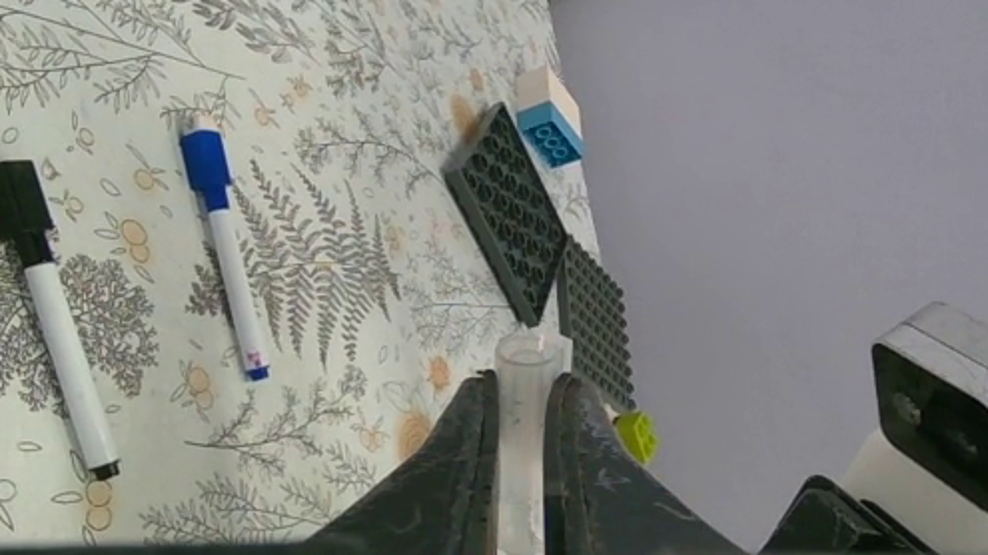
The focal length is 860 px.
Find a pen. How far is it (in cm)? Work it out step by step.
Position in the image: (8, 184)
Edge pixels: (1, 163), (106, 477)
Size in pixels = √((106 − 1)² + (477 − 163)²) = 331 px
Real size ≈ 10.3 cm
Distance from the camera = focal length × real size ÷ size in pixels = 860 × 10.3 ÷ 331 = 26.8 cm
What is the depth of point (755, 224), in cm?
81.8
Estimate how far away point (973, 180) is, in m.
0.749
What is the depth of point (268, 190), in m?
0.393
